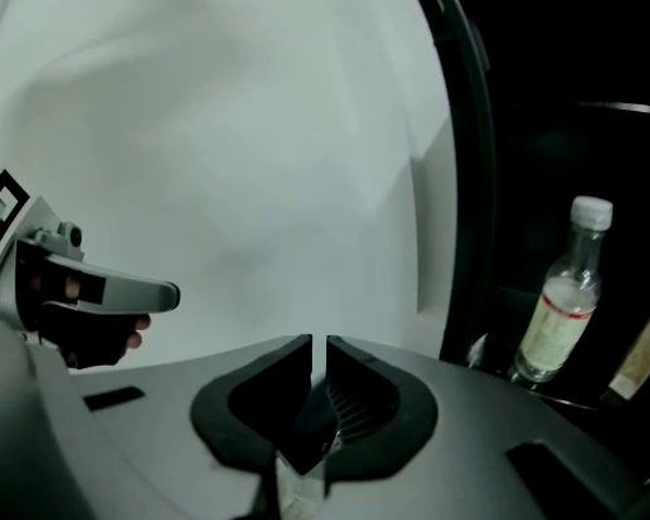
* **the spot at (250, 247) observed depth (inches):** 15.1
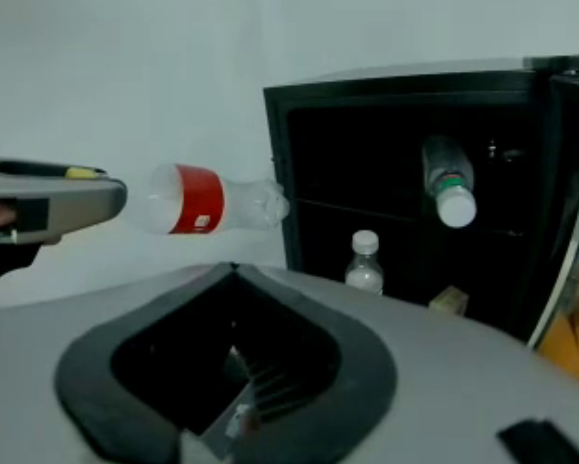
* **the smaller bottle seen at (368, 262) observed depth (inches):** 19.0
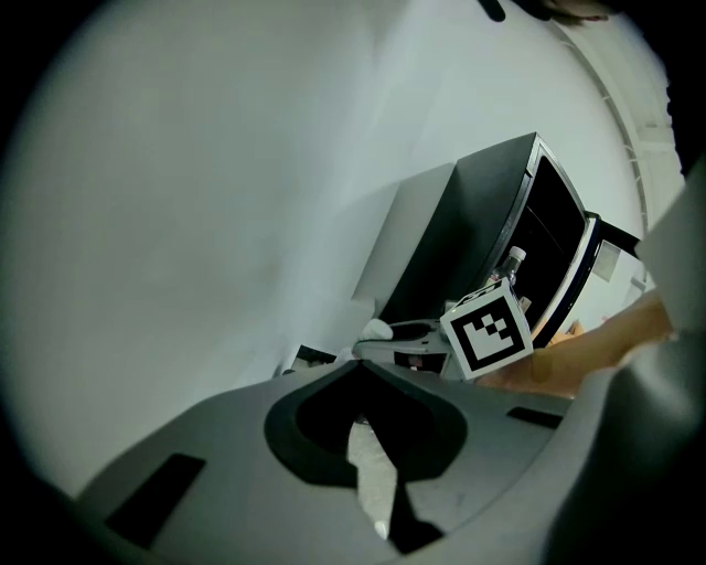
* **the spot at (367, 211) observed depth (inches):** 20.1
